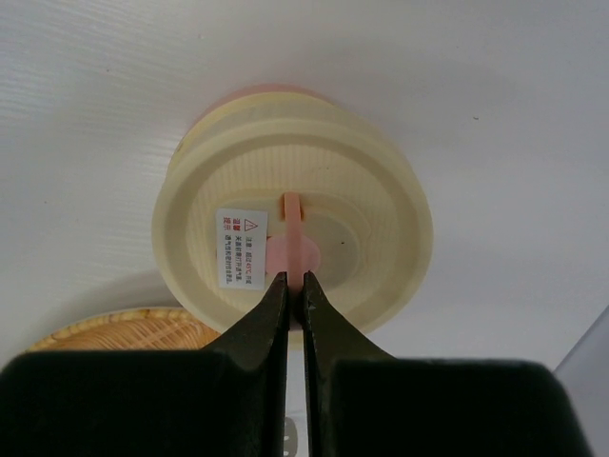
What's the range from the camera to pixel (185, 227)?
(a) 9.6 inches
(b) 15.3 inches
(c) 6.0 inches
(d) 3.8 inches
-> c
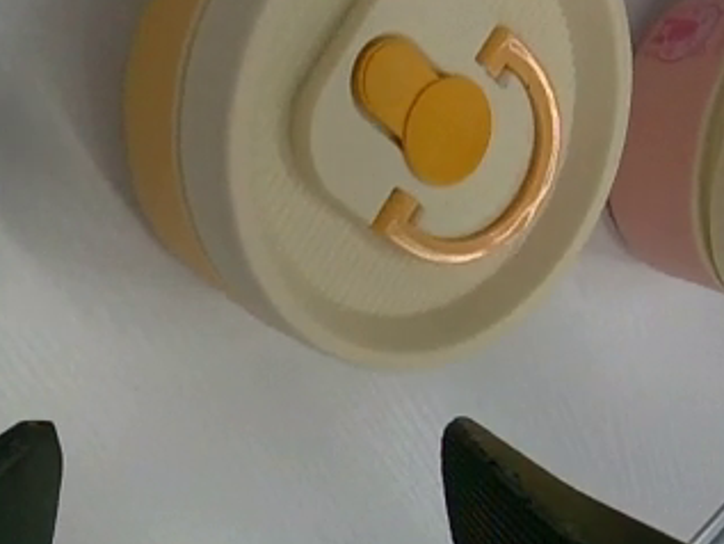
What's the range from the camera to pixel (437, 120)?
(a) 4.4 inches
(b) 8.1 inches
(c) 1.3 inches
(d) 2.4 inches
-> b
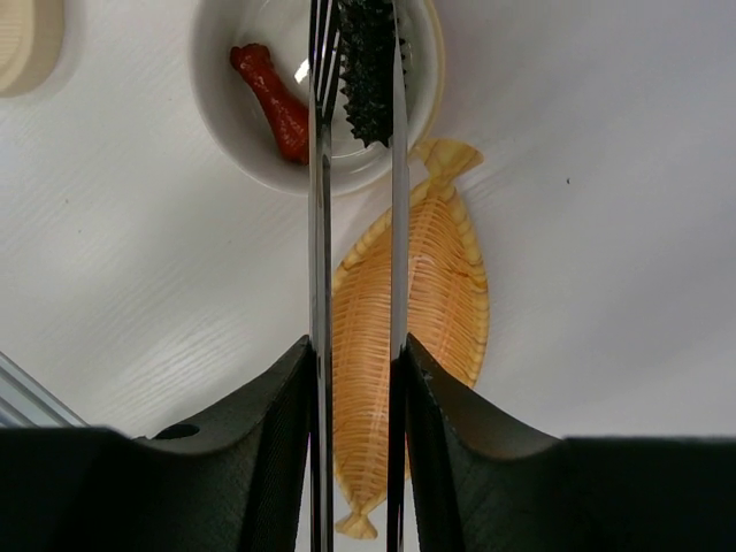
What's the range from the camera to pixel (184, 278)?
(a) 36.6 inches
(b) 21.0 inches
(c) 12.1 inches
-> c
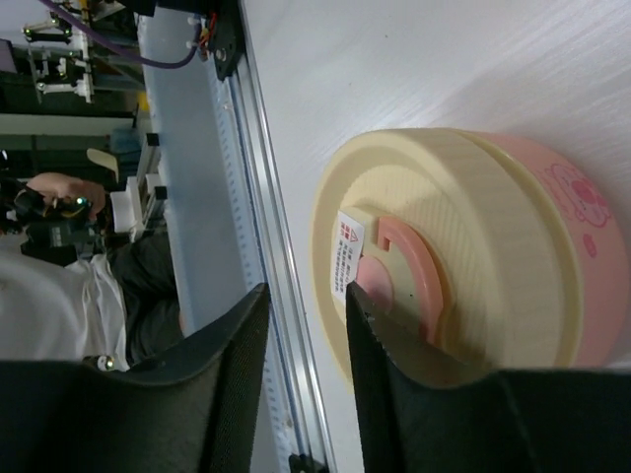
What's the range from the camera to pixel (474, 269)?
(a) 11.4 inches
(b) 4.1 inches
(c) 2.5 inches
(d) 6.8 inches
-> b
